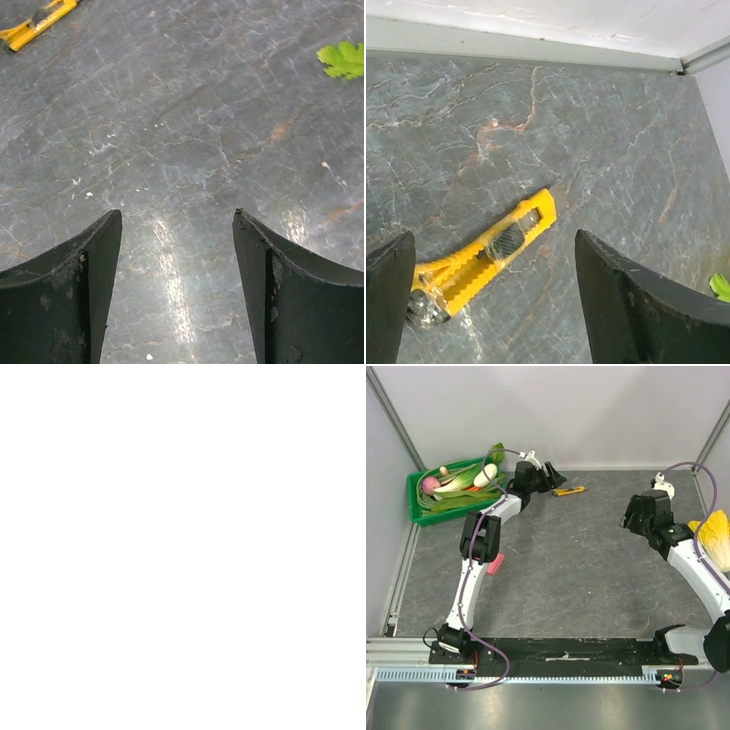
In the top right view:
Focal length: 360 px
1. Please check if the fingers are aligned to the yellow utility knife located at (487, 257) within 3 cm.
no
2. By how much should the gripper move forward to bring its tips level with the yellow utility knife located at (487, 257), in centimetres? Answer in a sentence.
Moving straight along its axis, the tool tip reaches the level of the yellow utility knife located at (487, 257) after 2.0 cm.
